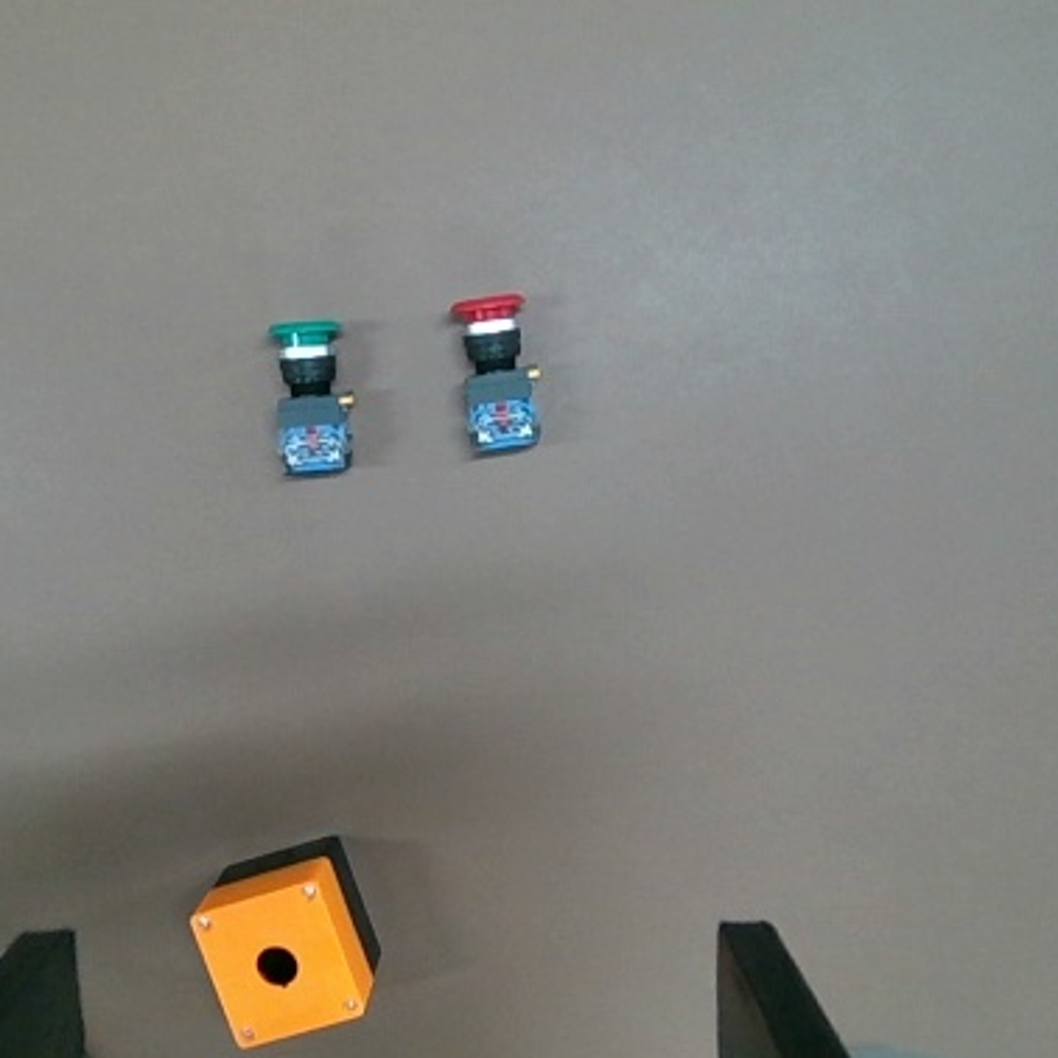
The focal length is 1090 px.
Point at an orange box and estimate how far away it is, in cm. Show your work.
Position in the image: (281, 930)
Edges: (208, 970), (364, 918)
Size in the image = sqrt((364 - 208)^2 + (970 - 918)^2) = 164 px
Physical size ≈ 8.5 cm
Distance = focal length * physical size / size in the image = 1090 * 8.5 / 164 = 56.5 cm
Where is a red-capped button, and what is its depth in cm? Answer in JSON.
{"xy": [499, 306], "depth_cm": 54.7}
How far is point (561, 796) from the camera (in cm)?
60.6
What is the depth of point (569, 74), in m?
0.553
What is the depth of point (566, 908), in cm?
61.4
